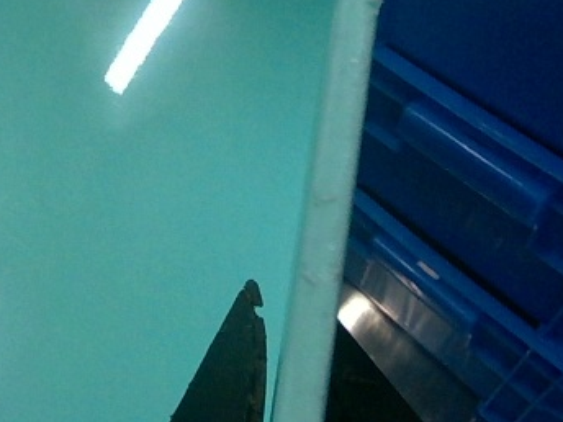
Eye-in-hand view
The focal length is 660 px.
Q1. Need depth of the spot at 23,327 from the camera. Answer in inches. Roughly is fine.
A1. Roughly 6 in.

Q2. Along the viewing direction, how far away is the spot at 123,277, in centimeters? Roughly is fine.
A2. Close to 15 cm.

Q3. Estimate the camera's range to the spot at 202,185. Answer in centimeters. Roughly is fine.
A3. Roughly 16 cm from the viewpoint.

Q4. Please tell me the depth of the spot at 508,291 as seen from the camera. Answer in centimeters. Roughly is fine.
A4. About 48 cm.

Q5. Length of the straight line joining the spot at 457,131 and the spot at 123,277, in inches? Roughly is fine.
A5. They're about 12 in apart.

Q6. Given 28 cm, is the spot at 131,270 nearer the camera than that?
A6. yes

